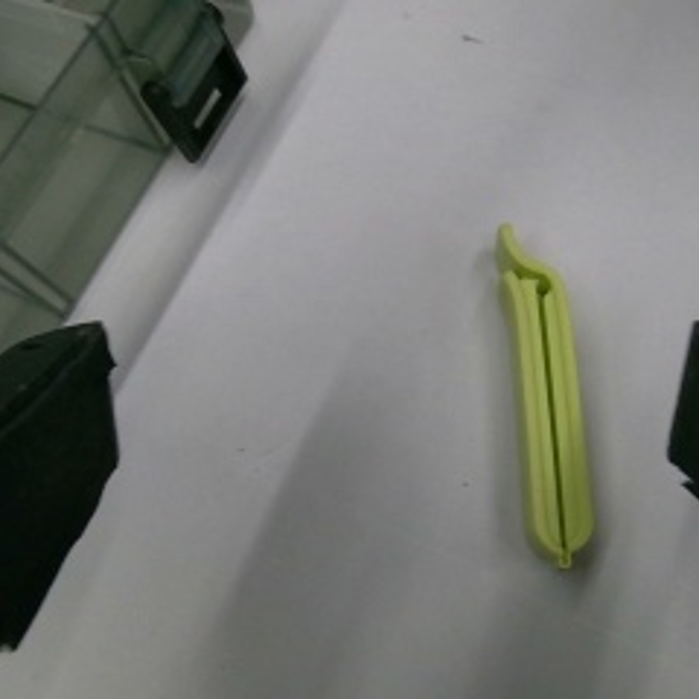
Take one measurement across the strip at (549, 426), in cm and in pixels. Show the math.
True size ≈ 5.9 cm
Edge pixels: (531, 257), (565, 570)
Apparent size = √((565 − 531)² + (570 − 257)²) = 315 px
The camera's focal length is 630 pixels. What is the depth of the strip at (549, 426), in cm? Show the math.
Distance = focal length × true size / apparent size = 630 × 5.9 / 315 = 11.8 cm
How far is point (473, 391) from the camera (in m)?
0.132
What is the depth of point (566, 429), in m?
0.115
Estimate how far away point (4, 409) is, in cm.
7.0
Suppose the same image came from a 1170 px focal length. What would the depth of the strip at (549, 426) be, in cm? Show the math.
Distance = focal length × true size / apparent size = 1170 × 5.9 / 315 = 21.9 cm
